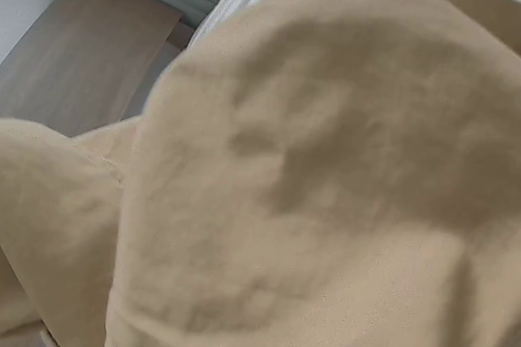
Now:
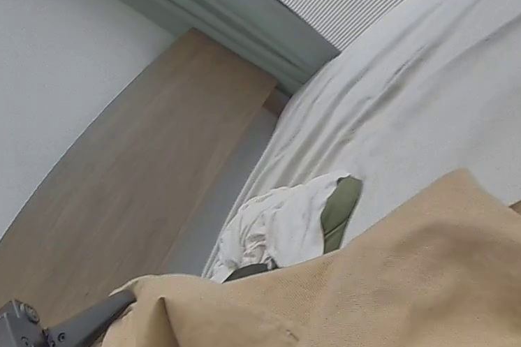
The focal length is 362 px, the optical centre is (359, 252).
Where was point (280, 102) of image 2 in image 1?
[185, 36]
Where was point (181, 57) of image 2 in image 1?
out of view
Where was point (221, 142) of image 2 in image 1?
[126, 81]
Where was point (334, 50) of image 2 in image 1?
out of view
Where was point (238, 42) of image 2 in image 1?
out of view
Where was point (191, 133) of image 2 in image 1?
[93, 76]
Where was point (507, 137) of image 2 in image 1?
out of view
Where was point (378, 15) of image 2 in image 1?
out of view
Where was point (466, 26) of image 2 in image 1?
out of view
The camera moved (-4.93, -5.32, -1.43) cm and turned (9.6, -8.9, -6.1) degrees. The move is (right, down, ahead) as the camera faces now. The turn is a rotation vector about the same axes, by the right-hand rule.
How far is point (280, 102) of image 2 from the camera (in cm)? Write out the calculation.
In image 1: (185, 36)
Lens distortion: too large to triangulate
Estimated depth ≈ 132.7 cm
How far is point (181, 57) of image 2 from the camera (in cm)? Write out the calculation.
In image 1: out of view, so can't triangulate
Estimated depth ≈ 107.2 cm
